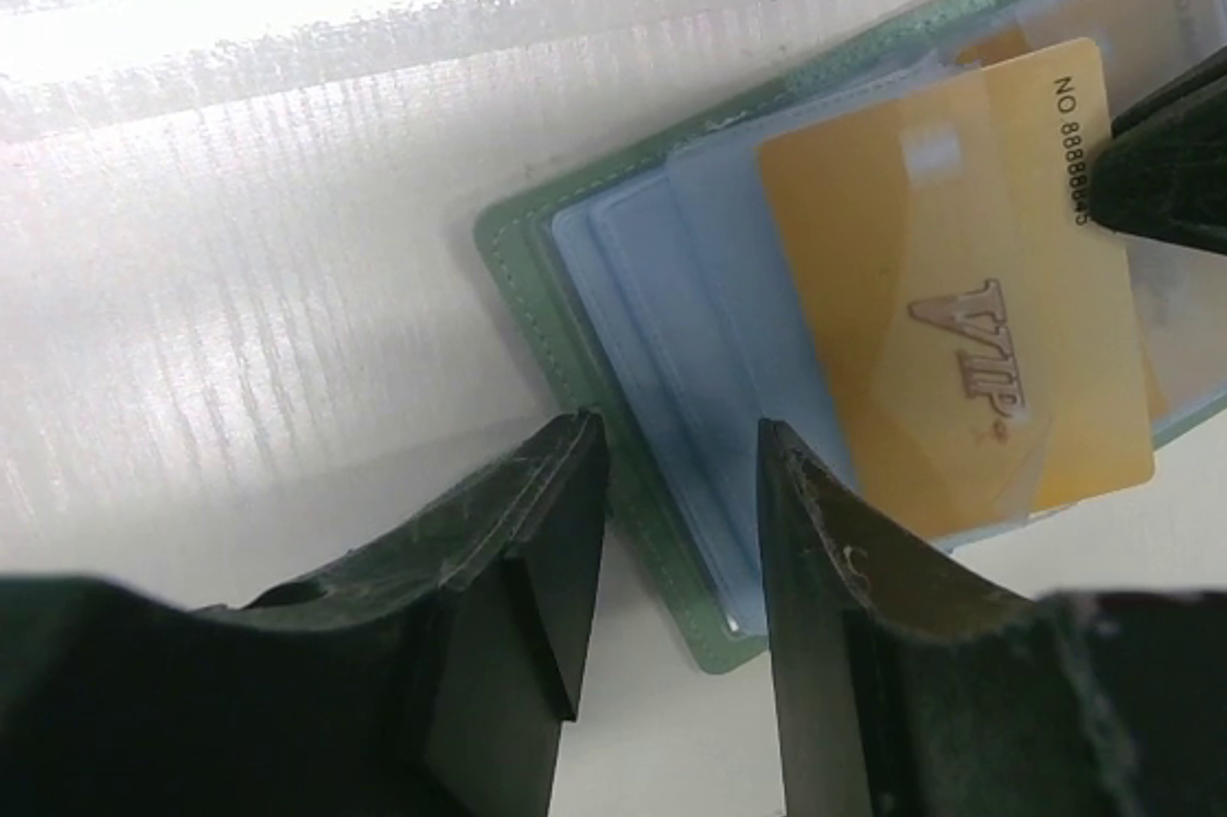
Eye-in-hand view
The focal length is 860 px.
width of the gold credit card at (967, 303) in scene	2.3in.
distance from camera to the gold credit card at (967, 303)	5.9in.
